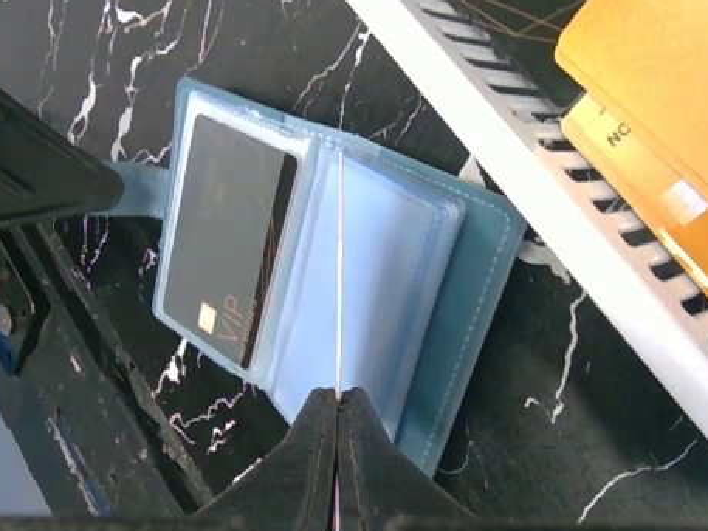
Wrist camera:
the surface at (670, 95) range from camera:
0.146 metres
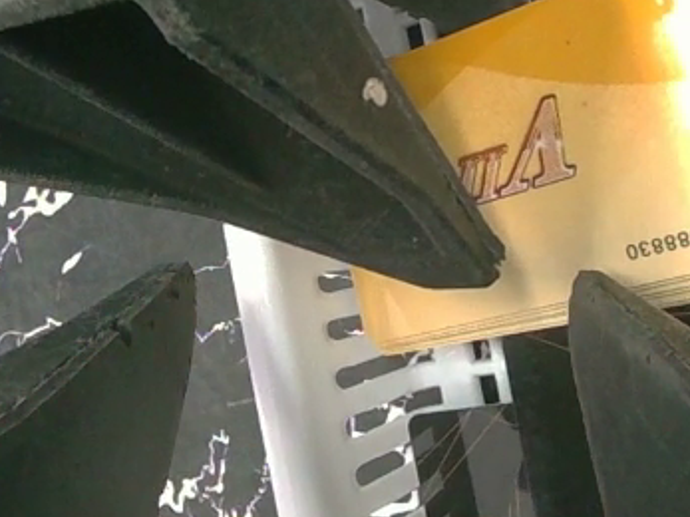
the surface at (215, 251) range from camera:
0.226 metres
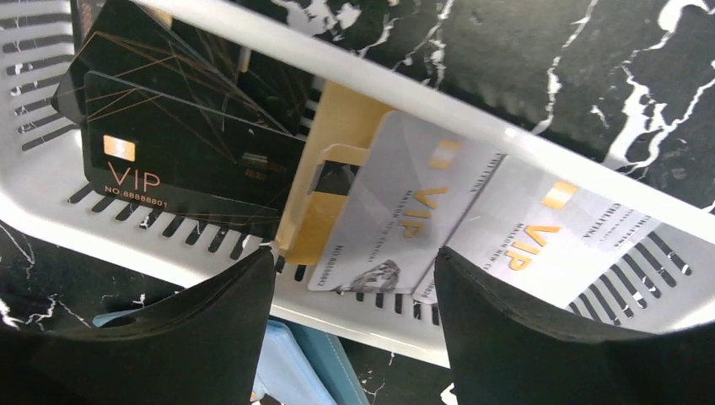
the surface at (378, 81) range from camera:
0.095 metres
